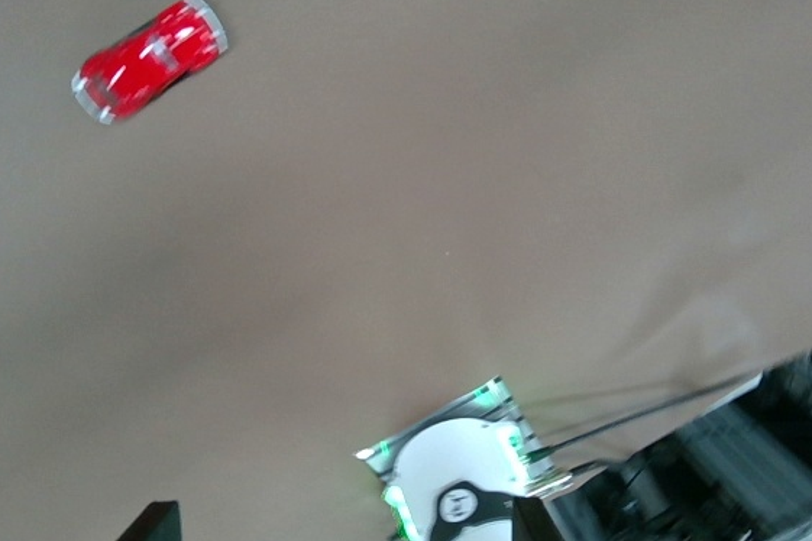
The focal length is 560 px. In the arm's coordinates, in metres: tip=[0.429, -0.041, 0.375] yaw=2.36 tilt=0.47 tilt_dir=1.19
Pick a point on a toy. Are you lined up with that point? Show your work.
Toy: pixel (128, 74)
Where the gripper would land: (283, 156)
Offset right in the image ≈ -0.106 m
Offset up in the image ≈ 0.078 m
Image right, in the arm's axes = (cos(yaw), sin(yaw)) = (cos(2.36), sin(2.36)) = (-0.710, 0.704)
Image up, in the arm's axes = (-sin(yaw), cos(yaw)) = (-0.704, -0.710)
Move = offset right × image right + offset up × image up = -0.106 × (-0.710, 0.704) + 0.078 × (-0.704, -0.710) = (0.020, -0.130) m
Goal = tip + move = (0.429, -0.041) + (0.020, -0.130) = (0.449, -0.171) m
Length of the move = √(0.020² + (-0.130)²) = 0.132 m
Lined up (within 0.02 m)? 0.132 ≥ 0.02, so no
